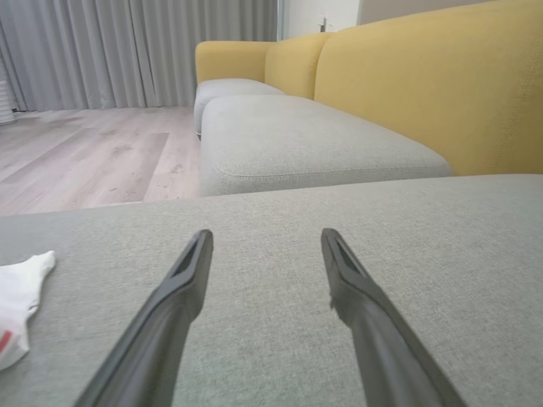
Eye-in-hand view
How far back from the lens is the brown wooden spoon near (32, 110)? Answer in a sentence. I don't see the brown wooden spoon anywhere in the frame.
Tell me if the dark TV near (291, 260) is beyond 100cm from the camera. I don't see the dark TV anywhere in the frame.
